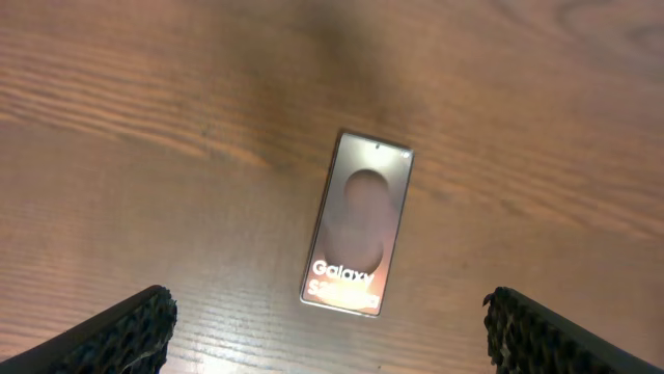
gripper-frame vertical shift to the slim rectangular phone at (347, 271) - Down: 5 in.
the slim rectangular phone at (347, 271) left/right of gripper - Right.
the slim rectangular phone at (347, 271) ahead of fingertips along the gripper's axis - 7 in.
